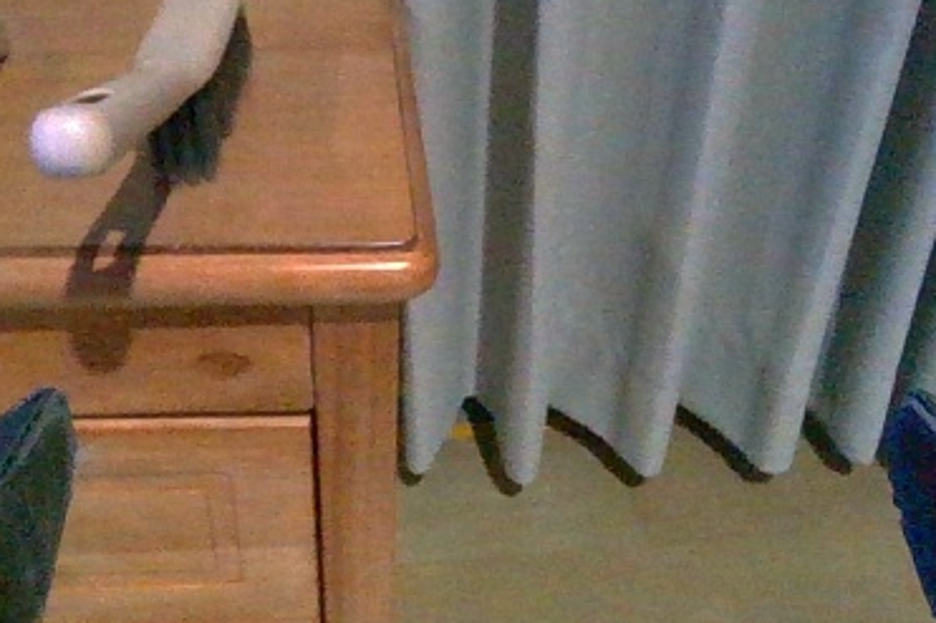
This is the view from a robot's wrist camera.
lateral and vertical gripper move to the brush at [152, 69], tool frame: Left by 10.2 cm; down by 8.2 cm.
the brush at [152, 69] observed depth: 39.5 cm.
